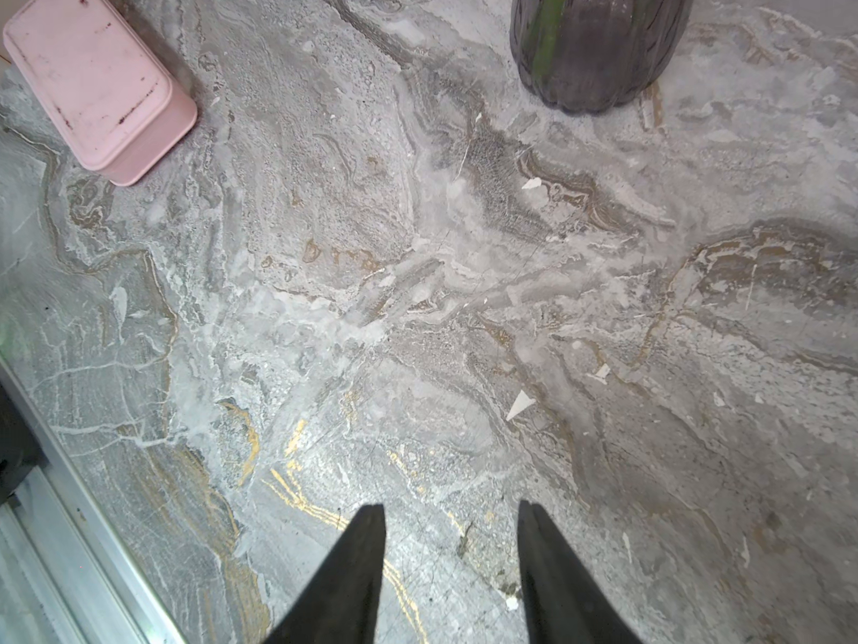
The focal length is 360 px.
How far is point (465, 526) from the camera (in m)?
0.202
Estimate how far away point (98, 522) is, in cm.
23.5
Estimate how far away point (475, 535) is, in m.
0.201
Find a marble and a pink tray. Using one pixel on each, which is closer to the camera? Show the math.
Marble: pixel (276, 327), depth ~ 24.6 cm
Pink tray: pixel (118, 108), depth ~ 27.2 cm
Comparison: 24.6 < 27.2
Closer: marble
